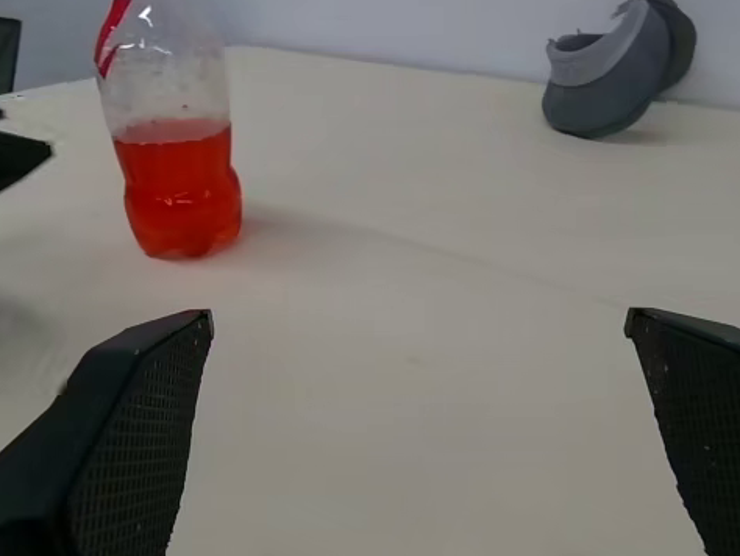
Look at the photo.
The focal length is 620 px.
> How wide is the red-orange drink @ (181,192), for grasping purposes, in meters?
0.058 meters
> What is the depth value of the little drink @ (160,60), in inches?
11.1 inches
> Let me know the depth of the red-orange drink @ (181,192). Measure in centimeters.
31.5 centimeters
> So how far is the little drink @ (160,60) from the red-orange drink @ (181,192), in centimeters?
6.6 centimeters
